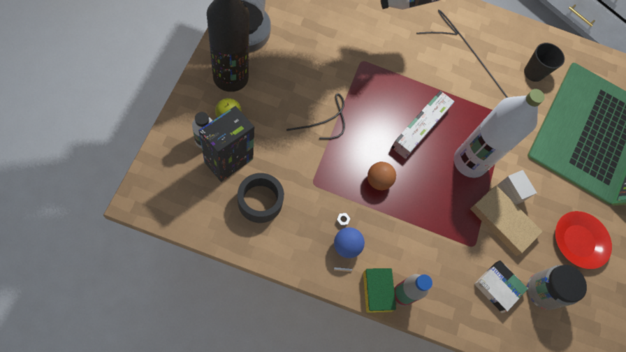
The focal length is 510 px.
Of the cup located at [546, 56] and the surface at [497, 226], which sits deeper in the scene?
the cup located at [546, 56]
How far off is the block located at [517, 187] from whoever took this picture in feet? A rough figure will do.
about 4 ft
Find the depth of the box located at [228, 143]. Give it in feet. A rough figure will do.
about 3 ft
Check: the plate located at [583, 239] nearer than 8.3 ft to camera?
yes
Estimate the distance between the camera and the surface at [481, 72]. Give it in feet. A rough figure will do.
about 4 ft
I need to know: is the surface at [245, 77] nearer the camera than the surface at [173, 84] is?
yes
